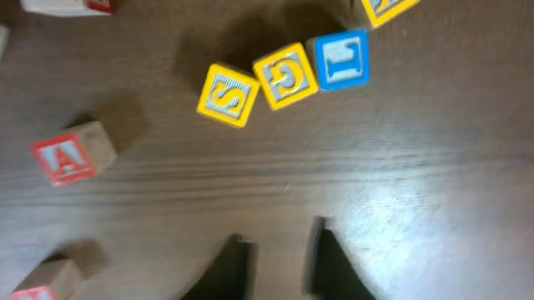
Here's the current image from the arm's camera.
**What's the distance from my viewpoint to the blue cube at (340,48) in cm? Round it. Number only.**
15

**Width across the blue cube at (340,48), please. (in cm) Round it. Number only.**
3

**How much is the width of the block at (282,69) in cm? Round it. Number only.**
3

